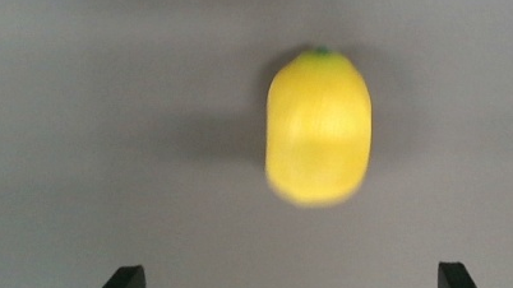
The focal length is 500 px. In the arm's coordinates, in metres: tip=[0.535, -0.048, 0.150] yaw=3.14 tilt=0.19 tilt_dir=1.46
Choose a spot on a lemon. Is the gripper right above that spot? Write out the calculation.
Lemon: pixel (319, 110)
Spot straight below the gripper: (304, 158)
Error right in the image ≈ 0.008 m
Error up in the image ≈ 0.025 m
Image right, in the arm's axes = (cos(yaw), sin(yaw)) = (cos(3.14), sin(3.14)) = (-1.000, 0.002)
Image up, in the arm's axes = (-sin(yaw), cos(yaw)) = (-0.002, -1.000)
Move = error right · image right + error up · image up = 0.008 · (-1.000, 0.002) + 0.025 · (-0.002, -1.000) = (-0.008, -0.025) m
New position = tip + move = (0.535, -0.048) + (-0.008, -0.025) = (0.527, -0.073) m
Distance to move = √((-0.008)² + (-0.025)²) = 0.026 m
Lined up (within 0.02 m)? 0.026 ≥ 0.02, so no
